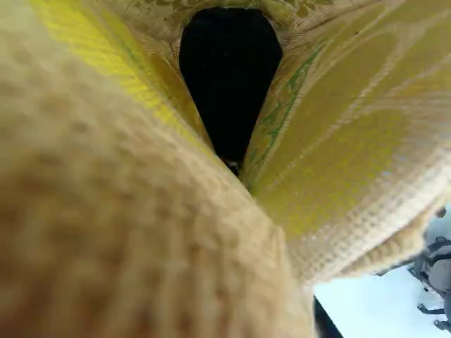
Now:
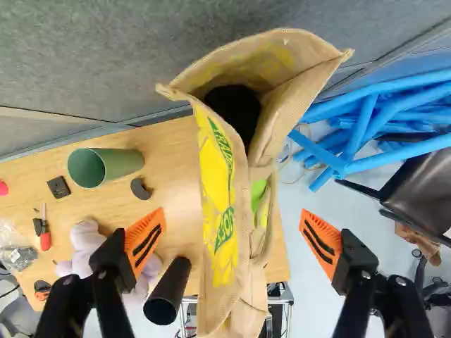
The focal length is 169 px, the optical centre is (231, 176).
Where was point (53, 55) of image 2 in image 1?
out of view
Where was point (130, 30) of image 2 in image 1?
out of view
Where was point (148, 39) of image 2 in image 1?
out of view
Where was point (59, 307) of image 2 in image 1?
on the gripper
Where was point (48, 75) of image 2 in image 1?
out of view
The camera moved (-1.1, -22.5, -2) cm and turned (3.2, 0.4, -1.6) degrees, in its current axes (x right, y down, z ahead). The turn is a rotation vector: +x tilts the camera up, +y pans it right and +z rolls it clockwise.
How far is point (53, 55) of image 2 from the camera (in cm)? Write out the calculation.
Same point in image 1: out of view, so can't triangulate
Depth by eye ≈ 19.0 cm
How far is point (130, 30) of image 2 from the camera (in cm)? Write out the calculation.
Same point in image 1: out of view, so can't triangulate
Depth by eye ≈ 18.7 cm
